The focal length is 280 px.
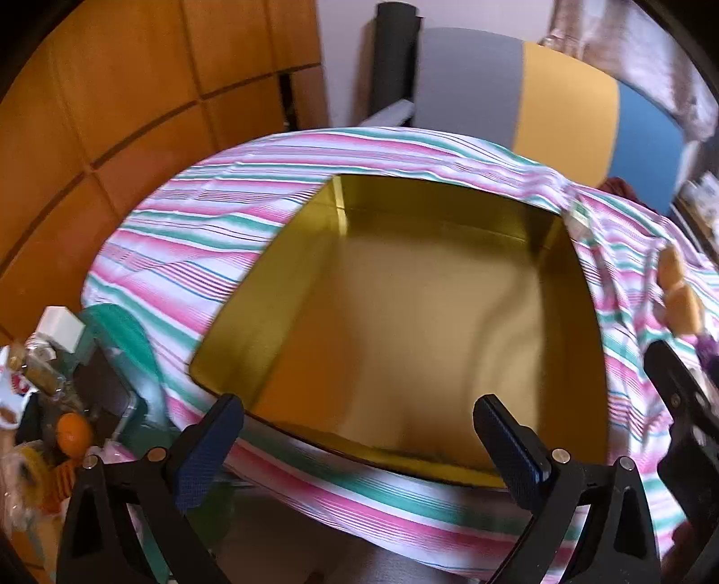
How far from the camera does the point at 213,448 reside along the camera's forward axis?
76 mm

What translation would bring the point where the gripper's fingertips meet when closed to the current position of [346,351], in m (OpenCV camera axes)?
(-0.008, -0.005, 0.084)

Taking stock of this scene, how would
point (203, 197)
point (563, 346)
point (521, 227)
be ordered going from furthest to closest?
point (203, 197) > point (521, 227) > point (563, 346)

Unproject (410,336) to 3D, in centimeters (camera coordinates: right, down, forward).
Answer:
(4.2, 1.8, 21.8)

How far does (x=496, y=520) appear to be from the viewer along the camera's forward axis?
4.93 inches

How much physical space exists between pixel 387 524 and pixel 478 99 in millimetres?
1066

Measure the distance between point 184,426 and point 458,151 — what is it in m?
0.559

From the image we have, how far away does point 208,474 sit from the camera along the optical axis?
70mm

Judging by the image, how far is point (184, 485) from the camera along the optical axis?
0.056 meters

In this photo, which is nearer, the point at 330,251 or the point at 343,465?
the point at 343,465

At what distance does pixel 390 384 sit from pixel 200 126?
83.8 cm

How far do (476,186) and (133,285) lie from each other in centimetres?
50.3

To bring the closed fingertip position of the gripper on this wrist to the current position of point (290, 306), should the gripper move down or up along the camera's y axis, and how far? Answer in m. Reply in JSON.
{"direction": "up", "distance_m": 0.042}

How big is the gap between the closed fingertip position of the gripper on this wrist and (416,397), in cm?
7.6

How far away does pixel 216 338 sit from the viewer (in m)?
0.176

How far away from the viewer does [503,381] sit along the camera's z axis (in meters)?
0.187

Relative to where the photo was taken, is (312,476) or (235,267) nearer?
(312,476)

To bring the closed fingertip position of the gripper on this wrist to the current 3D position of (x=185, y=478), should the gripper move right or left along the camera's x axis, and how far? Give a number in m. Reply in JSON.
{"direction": "left", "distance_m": 0.049}

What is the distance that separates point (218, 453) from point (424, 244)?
264 mm

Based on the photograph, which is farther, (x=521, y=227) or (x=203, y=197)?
(x=203, y=197)

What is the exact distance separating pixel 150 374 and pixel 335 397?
7.66 inches

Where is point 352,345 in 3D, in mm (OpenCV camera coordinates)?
(-4, 24, 218)

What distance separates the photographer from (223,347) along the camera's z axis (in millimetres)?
185

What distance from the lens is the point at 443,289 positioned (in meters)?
0.243

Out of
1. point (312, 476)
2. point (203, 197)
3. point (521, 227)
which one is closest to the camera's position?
point (312, 476)

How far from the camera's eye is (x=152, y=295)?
26.5 cm

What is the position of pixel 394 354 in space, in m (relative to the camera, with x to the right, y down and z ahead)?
(0.029, 0.031, 0.210)
